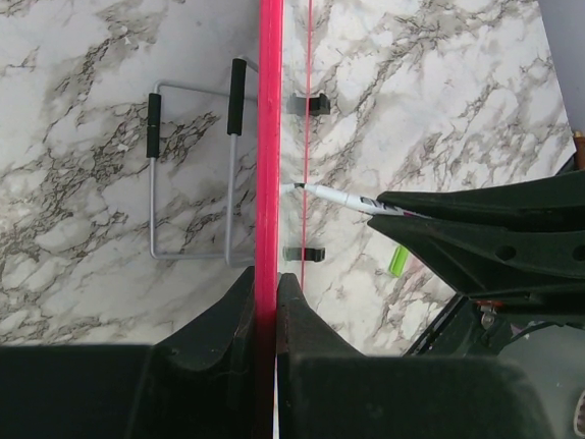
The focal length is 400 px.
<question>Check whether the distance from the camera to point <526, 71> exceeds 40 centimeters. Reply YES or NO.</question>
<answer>YES</answer>
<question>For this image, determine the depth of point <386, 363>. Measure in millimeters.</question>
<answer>around 34 millimeters</answer>
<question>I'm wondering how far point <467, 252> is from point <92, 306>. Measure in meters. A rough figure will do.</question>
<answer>around 0.29 meters</answer>
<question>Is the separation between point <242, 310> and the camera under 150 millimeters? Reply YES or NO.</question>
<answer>YES</answer>
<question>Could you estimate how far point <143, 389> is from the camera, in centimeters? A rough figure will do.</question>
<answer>around 3 centimeters</answer>
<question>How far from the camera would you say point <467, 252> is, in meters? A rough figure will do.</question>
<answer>around 0.23 meters</answer>
